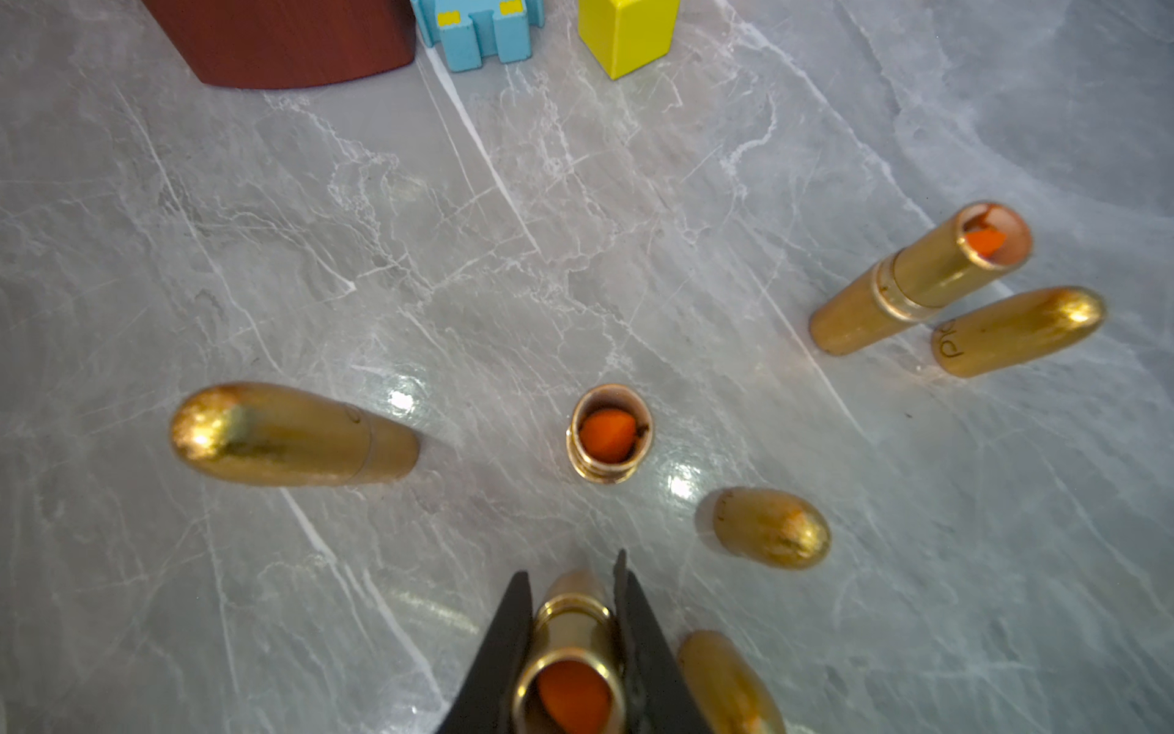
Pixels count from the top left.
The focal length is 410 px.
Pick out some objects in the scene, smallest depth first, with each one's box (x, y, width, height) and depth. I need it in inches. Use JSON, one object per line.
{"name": "gold lipstick cap", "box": [171, 382, 247, 104], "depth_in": 2.8}
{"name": "gold lipstick cap", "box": [678, 631, 108, 103], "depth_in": 3.6}
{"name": "gold lipstick cap", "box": [713, 487, 119, 82], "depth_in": 3.9}
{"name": "gold lipstick cap", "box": [931, 286, 176, 91], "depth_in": 4.6}
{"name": "dark red container", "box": [143, 0, 272, 89], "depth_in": 6.3}

